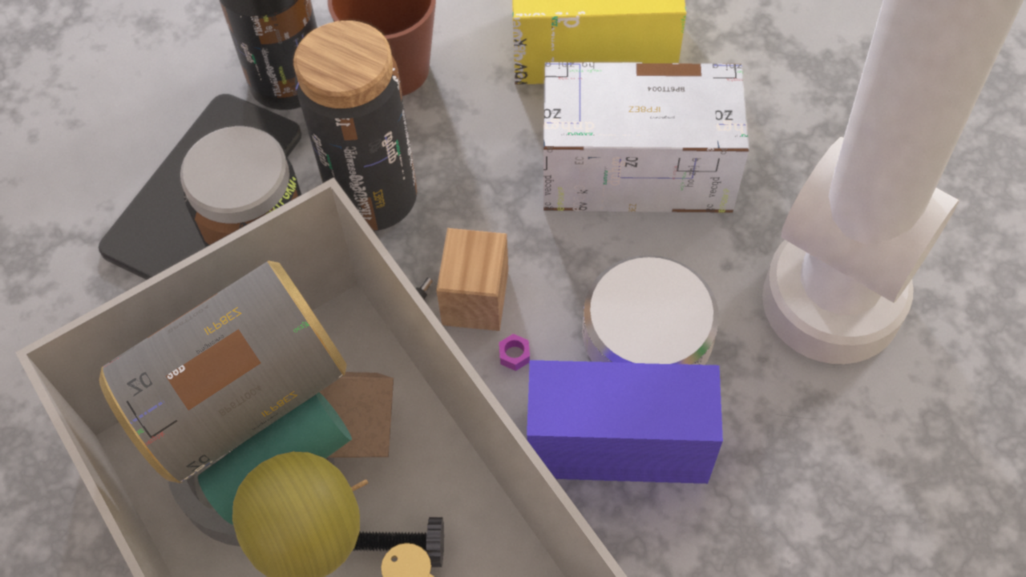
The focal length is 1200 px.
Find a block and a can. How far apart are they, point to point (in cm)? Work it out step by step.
Block: at (625, 420), depth ≈ 68.1 cm
Can: at (220, 373), depth ≈ 60.6 cm
Gap across the image ≈ 21.4 cm
Depth gap = 68.1 − 60.6 = 7.5 cm
Straight-line distance = √(gap across the image² + depth gap²) = √(21.4² + 7.5²) = 22.7 cm
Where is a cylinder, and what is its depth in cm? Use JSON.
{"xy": [276, 438], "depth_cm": 64.6}
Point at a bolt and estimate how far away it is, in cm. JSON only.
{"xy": [421, 540], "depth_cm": 69.9}
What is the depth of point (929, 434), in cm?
74.8
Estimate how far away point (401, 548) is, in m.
0.688
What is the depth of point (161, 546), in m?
0.720
